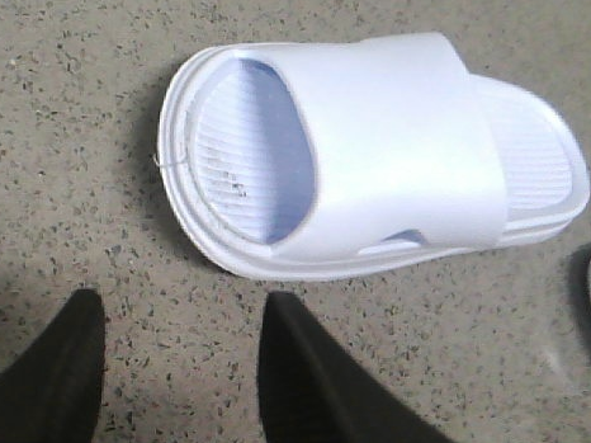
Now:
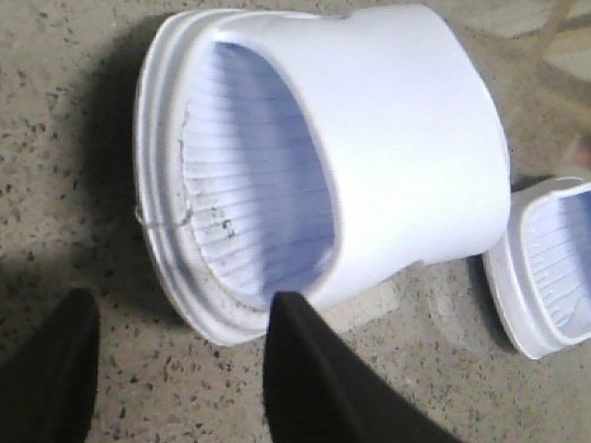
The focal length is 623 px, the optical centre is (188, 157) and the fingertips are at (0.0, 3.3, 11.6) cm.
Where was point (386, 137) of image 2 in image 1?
[373, 129]
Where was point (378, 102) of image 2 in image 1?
[369, 102]
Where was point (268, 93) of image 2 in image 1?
[276, 94]
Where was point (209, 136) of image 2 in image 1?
[227, 124]
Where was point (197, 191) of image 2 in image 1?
[210, 155]
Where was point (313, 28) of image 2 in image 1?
[323, 50]
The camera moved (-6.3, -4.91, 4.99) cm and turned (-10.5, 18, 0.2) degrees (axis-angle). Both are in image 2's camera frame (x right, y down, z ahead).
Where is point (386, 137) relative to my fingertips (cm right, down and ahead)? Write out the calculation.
Same point in image 1: (373, 129)
Lens distortion: small
Corrected for the turn = (373, 129) rotated by (10.5, -18, -0.2) degrees = (173, 15)
Disparity in x = 173 - 386 = -213 px
Pixels from centre = 173 - 188 = -15 px
Depth = (focal length × move right - pixels from centre × move ahead) / disparity = (623 × (-6.3) - (-15) × 4.99) / (-213) = (-3924.9 - (-74.85)) / (-213) = -3850.05 / (-213) = 18.1 cm
Right of the camera = (x - centre x) × depth / focal length = (386 - 188) × 18.1 / 623 = 5.8 cm
Down from the camera = (y - centre y) × depth / focal length = (137 - 157) × 18.1 / 623 = -0.6 cm
From the fingertips = (right, down, depth) - fingertips = (5.8, -0.6, 18.1) - (0.0, 3.3, 11.6) = (5.8, -3.9, 6.5) cm
Between the fingers? no
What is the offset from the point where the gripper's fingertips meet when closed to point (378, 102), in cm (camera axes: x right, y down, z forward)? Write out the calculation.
Same point in image 1: (369, 102)
Lens distortion: small
Corrected for the turn = (369, 102) rotated by (10.5, -18, -0.2) degrees = (170, -13)
Disparity in x = 170 - 378 = -208 px
Pixels from centre = 170 - 188 = -18 px
Depth = (focal length × move right - pixels from centre × move ahead) / disparity = (623 × (-6.3) - (-18) × 4.99) / (-208) = (-3924.9 - (-89.82)) / (-208) = -3835.08 / (-208) = 18.4 cm
Right of the camera = (x - centre x) × depth / focal length = (378 - 188) × 18.4 / 623 = 5.6 cm
Down from the camera = (y - centre y) × depth / focal length = (102 - 157) × 18.4 / 623 = -1.6 cm
From the fingertips = (right, down, depth) - fingertips = (5.6, -1.6, 18.4) - (0.0, 3.3, 11.6) = (5.6, -4.9, 6.8) cm
Between the fingers? no
